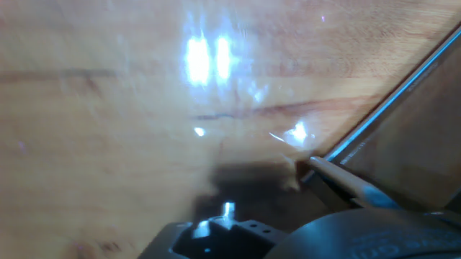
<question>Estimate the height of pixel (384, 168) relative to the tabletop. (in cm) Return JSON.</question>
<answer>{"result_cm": 0.0}</answer>
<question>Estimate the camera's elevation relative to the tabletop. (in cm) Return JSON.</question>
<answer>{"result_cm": 42.0}</answer>
